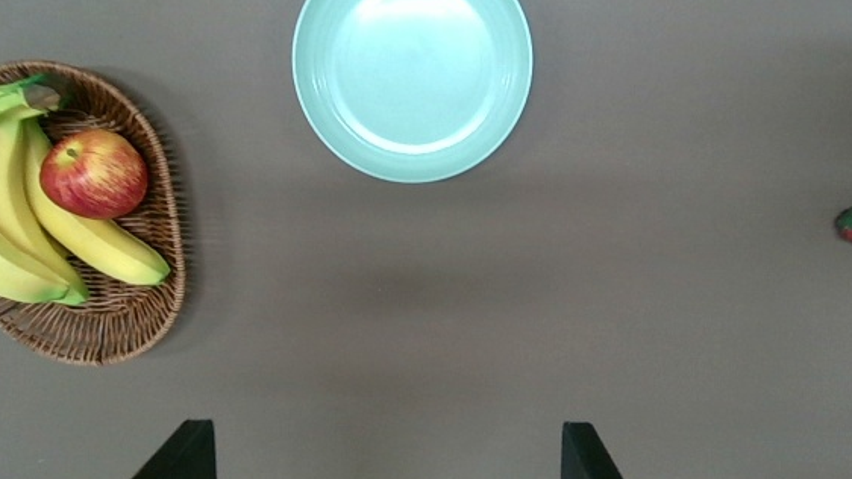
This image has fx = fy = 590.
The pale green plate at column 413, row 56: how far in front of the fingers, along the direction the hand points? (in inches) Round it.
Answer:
Approx. 14 inches
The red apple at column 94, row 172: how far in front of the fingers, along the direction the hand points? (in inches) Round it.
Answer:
Approx. 12 inches
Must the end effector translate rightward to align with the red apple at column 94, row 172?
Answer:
No
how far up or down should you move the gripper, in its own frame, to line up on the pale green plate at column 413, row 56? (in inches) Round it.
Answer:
Up 6 inches
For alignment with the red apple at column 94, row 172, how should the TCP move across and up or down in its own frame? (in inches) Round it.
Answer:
Left 10 inches, then up 3 inches
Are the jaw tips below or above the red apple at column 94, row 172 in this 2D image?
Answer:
Below
